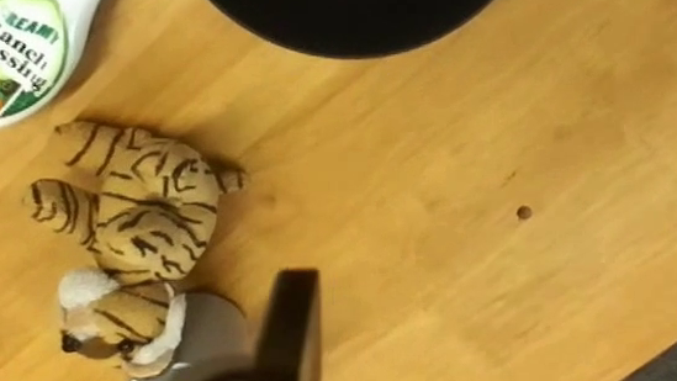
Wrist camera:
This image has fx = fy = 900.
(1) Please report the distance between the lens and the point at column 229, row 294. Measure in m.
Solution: 0.555
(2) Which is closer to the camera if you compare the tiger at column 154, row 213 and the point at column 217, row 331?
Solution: tiger at column 154, row 213
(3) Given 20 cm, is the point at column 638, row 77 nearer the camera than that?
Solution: no
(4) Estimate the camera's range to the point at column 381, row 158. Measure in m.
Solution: 0.515
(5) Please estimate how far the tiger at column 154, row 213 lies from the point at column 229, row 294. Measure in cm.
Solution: 13.8
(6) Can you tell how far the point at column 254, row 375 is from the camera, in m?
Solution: 0.120
